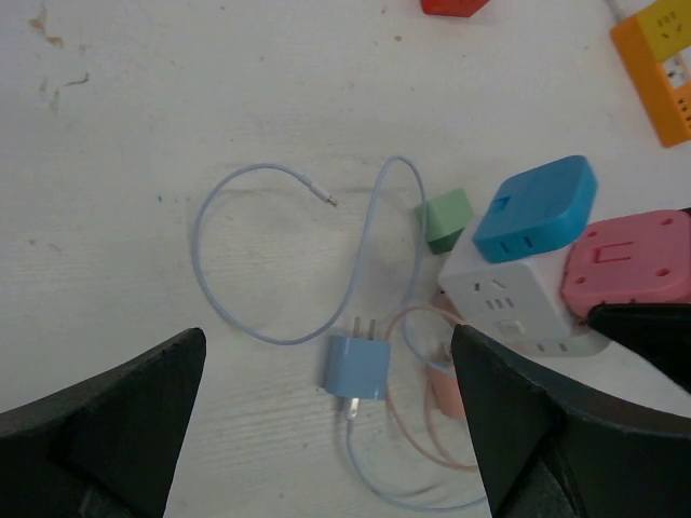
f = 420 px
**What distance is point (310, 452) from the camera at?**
That's 0.305m.

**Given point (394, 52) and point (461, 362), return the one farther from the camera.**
I think point (394, 52).

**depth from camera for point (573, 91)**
About 0.453m.

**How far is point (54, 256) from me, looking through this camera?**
Estimated at 0.258m.

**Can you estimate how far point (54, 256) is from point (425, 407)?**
Around 0.287m, point to point.

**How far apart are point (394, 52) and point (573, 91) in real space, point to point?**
Roughly 0.220m in a straight line.

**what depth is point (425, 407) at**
The depth is 0.344m.

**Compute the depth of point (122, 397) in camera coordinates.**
Roughly 0.093m from the viewpoint.

